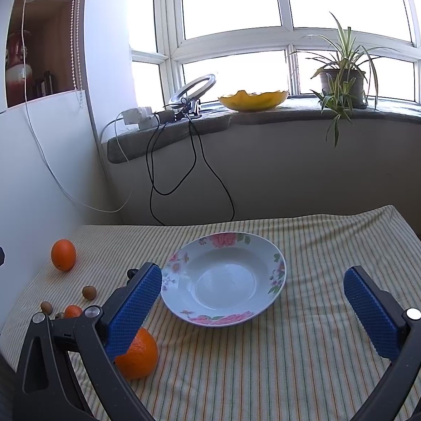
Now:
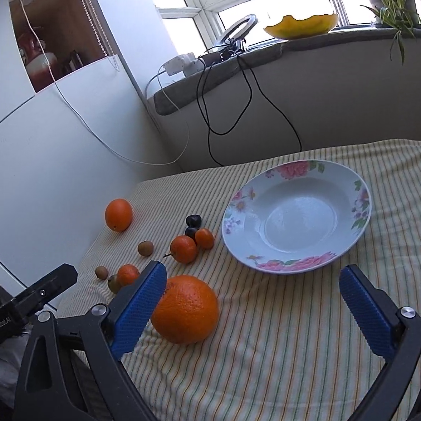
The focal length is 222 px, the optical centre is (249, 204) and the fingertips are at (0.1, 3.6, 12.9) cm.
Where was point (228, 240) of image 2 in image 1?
[164, 295]
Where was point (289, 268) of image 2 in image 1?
[215, 322]
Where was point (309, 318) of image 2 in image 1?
[233, 362]
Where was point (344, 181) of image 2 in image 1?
[265, 253]
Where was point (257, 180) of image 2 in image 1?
[191, 246]
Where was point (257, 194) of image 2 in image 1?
[190, 258]
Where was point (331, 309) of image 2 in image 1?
[251, 355]
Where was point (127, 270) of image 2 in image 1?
[73, 310]
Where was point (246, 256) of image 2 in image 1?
[180, 310]
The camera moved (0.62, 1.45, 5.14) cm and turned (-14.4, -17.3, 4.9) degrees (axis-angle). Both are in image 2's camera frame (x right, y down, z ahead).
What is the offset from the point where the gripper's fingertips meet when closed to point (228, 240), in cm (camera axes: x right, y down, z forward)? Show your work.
Match in image 1: (164, 295)
Lens distortion: too large to triangulate
Estimated depth ≈ 23.7 cm
Right of the camera ≈ -2.4 cm
Down from the camera ≈ 3.9 cm
Offset = (right, down, depth) - fingertips = (-2.4, 3.9, 23.7) - (0.1, 3.6, 12.9) = (-2.5, 0.3, 10.8) cm
Would the fingertips close on that exact spot? no
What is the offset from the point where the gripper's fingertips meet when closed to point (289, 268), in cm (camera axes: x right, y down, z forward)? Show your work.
Match in image 1: (215, 322)
Lens distortion: too large to triangulate
Estimated depth ≈ 19.5 cm
Right of the camera ≈ 3.6 cm
Down from the camera ≈ 5.9 cm
Offset = (right, down, depth) - fingertips = (3.6, 5.9, 19.5) - (0.1, 3.6, 12.9) = (3.5, 2.3, 6.6) cm
Would the fingertips close on that exact spot? no
